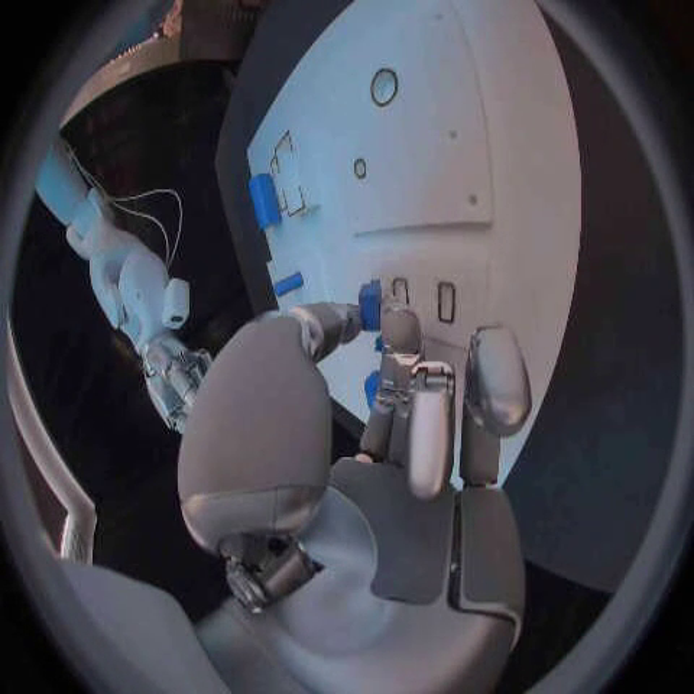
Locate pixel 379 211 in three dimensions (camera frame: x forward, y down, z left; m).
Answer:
(0.131, -0.080, -0.022)

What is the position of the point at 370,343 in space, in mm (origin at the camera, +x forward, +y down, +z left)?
(208, -3, -22)

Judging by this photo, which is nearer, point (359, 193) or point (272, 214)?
point (359, 193)

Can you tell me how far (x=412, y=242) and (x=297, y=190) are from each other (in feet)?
0.411

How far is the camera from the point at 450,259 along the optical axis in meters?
0.111

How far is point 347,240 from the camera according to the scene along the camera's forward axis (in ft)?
0.560

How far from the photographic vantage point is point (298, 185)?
166mm

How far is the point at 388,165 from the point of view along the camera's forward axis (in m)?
0.111

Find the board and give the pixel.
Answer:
(479, 132)

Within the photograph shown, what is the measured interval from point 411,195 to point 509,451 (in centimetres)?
18.4

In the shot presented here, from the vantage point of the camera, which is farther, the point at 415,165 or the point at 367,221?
the point at 367,221

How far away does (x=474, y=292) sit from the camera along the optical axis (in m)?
0.107

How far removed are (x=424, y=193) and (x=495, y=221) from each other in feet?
0.148

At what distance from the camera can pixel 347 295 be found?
0.197 m

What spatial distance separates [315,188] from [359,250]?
0.236 feet

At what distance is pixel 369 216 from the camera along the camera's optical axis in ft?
0.455

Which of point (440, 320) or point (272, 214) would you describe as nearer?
point (440, 320)

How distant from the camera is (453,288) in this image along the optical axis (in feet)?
0.381
